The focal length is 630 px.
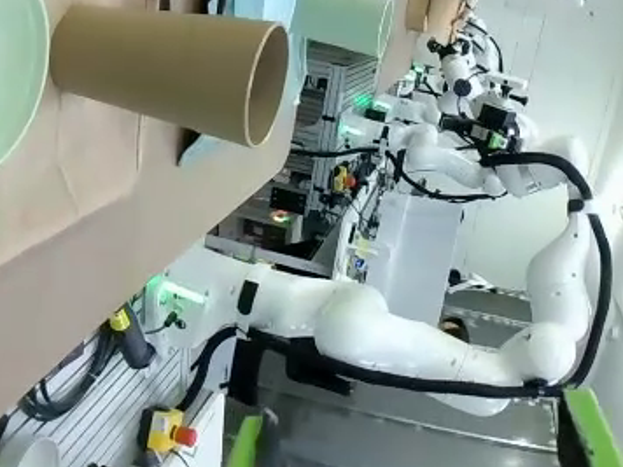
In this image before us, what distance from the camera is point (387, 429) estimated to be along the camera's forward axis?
4038 mm

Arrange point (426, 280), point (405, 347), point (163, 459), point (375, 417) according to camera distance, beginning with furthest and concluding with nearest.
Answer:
point (375, 417) → point (426, 280) → point (163, 459) → point (405, 347)

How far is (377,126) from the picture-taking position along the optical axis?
2771mm

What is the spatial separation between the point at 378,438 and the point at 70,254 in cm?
369.3

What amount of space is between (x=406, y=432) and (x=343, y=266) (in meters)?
1.757

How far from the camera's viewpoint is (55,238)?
52.9cm

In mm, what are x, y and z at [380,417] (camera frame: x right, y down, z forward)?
(440, 1230, 4107)

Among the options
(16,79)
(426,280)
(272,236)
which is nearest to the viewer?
(16,79)

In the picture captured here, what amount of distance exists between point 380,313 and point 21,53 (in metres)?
0.795

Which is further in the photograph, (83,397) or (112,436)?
(112,436)

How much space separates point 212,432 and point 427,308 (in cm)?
151.9

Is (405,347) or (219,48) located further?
(405,347)

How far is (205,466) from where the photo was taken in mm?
1396

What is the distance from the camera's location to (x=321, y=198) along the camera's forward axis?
2.758 meters

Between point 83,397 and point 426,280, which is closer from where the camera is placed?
point 83,397

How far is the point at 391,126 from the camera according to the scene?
280.1cm

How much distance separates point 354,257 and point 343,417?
1.651 metres

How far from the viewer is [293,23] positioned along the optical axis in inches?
32.99

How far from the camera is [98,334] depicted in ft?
3.094

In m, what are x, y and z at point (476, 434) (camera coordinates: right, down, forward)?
(1.092, 1.382, 4.072)

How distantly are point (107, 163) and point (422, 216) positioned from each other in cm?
233.6

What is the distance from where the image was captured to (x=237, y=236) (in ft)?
12.199

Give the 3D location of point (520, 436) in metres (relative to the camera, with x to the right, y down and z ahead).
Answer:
(1.414, 1.429, 4.091)
